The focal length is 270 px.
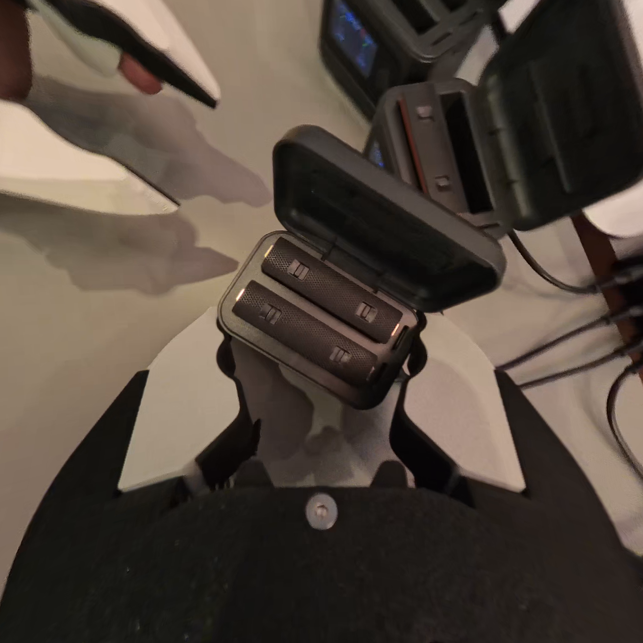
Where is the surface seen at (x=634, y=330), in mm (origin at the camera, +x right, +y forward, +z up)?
(201, 173, -5)

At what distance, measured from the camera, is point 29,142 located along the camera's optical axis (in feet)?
0.258

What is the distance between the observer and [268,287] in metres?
0.105

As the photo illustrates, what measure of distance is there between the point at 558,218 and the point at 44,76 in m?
0.274

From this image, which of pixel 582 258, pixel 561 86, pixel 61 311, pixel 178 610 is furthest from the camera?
pixel 582 258

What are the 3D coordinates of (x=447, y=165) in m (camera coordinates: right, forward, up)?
(0.052, 0.111, 0.064)

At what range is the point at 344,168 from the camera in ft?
0.236

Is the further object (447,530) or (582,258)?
(582,258)

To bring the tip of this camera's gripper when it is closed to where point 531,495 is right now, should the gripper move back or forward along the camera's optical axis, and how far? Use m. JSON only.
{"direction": "back", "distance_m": 0.089}

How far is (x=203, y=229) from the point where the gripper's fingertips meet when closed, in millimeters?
82

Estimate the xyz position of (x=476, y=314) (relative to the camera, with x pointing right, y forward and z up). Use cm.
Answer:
(9.5, 16.6, 0.4)

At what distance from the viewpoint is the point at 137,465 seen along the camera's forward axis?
61 mm

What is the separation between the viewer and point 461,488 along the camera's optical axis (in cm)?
5.9

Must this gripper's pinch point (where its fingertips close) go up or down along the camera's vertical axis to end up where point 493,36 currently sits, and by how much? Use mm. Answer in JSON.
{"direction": "up", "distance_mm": 180}

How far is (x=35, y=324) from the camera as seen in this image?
0.144m

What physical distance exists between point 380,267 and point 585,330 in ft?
0.474

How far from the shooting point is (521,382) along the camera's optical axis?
0.542 ft

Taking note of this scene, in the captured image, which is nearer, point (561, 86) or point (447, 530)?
point (447, 530)

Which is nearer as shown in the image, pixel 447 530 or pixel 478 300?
pixel 447 530

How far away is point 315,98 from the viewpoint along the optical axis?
166 millimetres

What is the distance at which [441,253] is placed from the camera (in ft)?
0.264

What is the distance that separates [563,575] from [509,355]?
0.473 feet

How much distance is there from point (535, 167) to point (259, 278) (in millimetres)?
129

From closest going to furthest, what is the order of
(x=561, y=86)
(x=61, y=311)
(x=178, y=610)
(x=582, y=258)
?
(x=178, y=610) → (x=561, y=86) → (x=61, y=311) → (x=582, y=258)

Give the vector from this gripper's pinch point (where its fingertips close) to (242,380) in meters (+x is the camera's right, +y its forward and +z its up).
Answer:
(-0.044, 0.008, -0.042)

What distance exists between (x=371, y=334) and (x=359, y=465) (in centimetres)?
9.2

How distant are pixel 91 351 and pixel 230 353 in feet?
0.329
